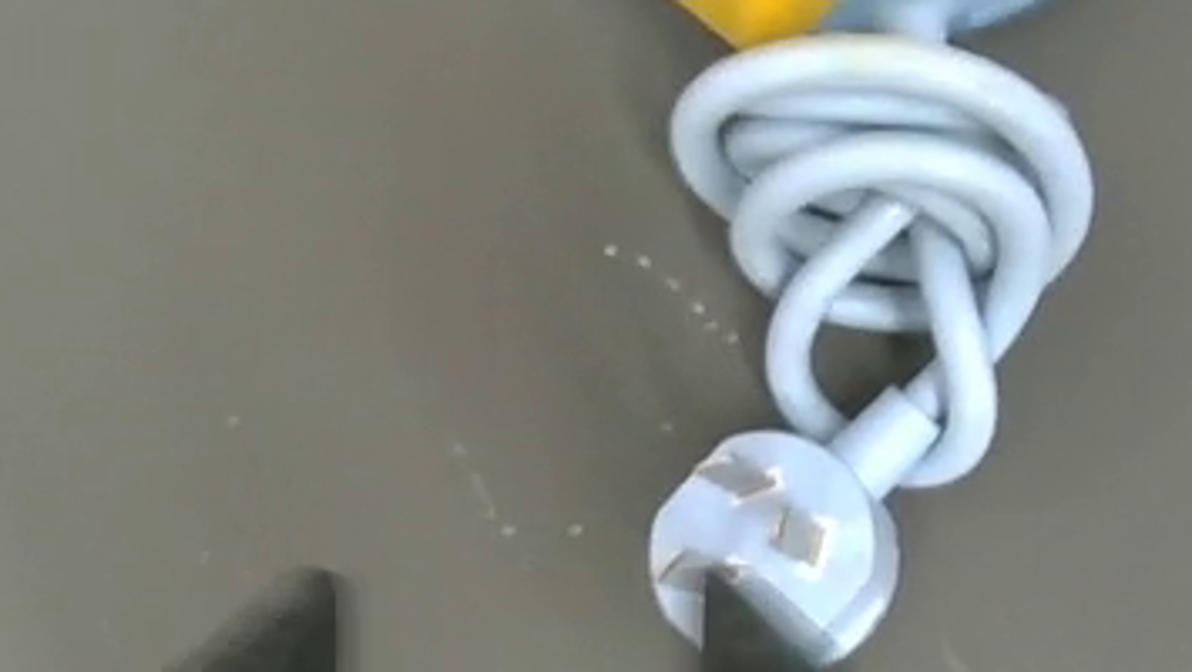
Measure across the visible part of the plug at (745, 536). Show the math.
Physical size: about 3.8 cm
Edge pixels: (657, 520), (898, 566)
Size in the image = sqrt((898 - 657)^2 + (566 - 520)^2) = 245 px
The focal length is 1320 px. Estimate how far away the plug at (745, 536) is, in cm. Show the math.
Distance from the camera = focal length * physical size / size in the image = 1320 * 3.8 / 245 = 20.5 cm
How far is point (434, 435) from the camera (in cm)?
23.7
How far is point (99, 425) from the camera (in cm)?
25.1
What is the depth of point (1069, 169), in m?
0.18
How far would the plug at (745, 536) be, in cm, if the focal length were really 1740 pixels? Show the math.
Distance from the camera = focal length * physical size / size in the image = 1740 * 3.8 / 245 = 27.0 cm
